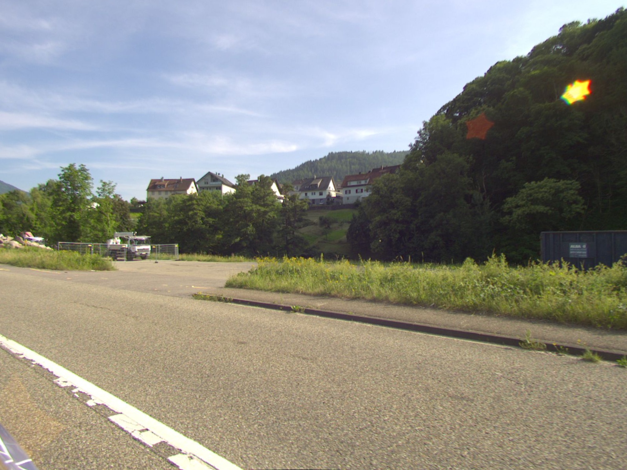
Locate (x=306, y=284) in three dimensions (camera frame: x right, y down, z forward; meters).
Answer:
(-0.18, 1.25, 10.00)

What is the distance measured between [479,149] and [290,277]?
75672 millimetres

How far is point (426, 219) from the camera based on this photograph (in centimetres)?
7543

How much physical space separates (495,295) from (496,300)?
136 millimetres

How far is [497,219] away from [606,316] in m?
75.0

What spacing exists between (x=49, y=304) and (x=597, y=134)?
81968 millimetres

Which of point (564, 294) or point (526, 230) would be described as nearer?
point (564, 294)

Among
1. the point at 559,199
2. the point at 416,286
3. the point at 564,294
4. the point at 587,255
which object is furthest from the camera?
the point at 559,199

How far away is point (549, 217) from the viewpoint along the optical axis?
212 feet

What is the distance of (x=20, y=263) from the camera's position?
23.3m

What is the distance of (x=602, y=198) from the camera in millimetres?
68249

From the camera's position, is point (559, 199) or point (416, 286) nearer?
point (416, 286)

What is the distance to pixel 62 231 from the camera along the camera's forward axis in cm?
6441

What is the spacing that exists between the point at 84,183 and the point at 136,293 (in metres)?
63.4

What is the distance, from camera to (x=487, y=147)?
7480 cm

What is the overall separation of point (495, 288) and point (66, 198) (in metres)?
71.9

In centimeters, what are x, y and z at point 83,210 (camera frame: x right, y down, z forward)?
(-4045, -420, 6747)

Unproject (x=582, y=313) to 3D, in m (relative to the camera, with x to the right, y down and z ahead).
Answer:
(4.08, 1.16, 6.06)

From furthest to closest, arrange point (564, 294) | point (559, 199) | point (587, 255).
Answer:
1. point (559, 199)
2. point (587, 255)
3. point (564, 294)

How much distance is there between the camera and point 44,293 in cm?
1126

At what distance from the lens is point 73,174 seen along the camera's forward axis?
6364 cm

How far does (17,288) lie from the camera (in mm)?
12946

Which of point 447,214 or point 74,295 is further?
point 447,214
